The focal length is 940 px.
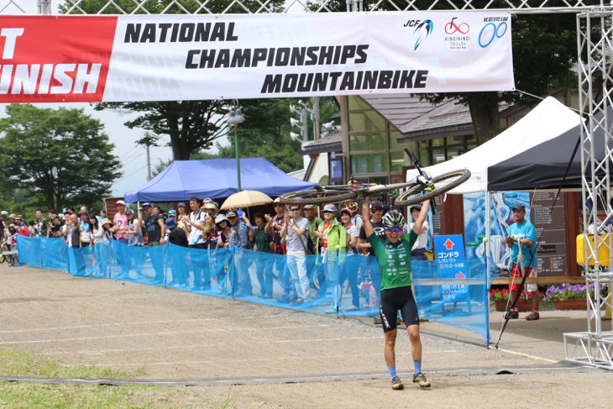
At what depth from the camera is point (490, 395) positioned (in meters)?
9.24

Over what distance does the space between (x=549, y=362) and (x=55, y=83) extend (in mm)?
6761

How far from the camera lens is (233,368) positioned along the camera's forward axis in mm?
11414

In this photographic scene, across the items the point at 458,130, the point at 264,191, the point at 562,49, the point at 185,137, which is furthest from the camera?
the point at 185,137

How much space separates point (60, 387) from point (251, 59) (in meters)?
4.27

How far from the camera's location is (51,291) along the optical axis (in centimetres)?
2334

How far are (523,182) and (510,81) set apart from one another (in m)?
1.79

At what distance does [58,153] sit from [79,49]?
5916 centimetres

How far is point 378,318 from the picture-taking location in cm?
1541

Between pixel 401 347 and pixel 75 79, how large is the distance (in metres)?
5.87

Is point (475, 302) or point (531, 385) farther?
point (475, 302)

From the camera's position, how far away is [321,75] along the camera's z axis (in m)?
11.1

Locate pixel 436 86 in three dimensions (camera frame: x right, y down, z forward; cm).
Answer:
(157, -142, 1141)

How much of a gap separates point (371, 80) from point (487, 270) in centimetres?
330

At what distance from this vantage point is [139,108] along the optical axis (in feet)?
165

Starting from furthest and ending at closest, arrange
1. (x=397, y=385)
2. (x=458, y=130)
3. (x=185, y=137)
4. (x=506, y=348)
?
(x=185, y=137), (x=458, y=130), (x=506, y=348), (x=397, y=385)

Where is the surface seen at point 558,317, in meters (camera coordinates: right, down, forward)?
(4.36, 1.94, 16.27)

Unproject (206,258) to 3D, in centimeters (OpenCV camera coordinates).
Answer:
(-218, 117, 2045)

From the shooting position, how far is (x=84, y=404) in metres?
8.38

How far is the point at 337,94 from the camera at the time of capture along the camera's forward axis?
10938mm

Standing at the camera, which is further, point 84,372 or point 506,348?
point 506,348

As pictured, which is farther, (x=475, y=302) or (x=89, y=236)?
(x=89, y=236)

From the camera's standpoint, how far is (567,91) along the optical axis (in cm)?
2505
